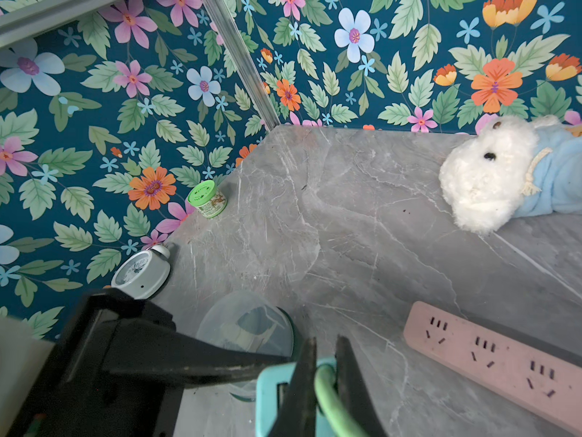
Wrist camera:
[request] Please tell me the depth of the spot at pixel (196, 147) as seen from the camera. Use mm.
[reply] 682mm
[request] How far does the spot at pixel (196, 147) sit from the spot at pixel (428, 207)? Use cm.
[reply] 58.6cm
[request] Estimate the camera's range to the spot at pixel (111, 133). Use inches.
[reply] 22.0in
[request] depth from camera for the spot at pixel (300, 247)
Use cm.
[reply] 42.1cm
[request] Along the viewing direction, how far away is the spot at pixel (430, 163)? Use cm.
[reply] 40.7cm
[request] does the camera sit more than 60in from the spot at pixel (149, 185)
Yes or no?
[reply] No
